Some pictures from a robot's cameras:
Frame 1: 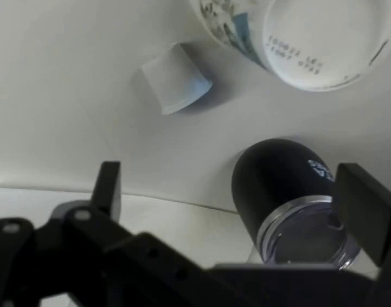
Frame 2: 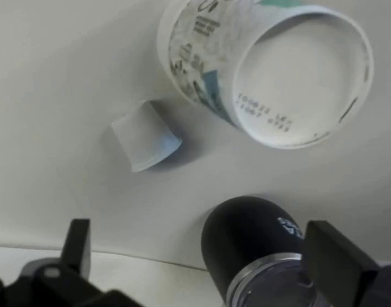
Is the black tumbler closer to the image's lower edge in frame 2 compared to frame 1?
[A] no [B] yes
[B] yes
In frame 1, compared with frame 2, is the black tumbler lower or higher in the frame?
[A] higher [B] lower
[A] higher
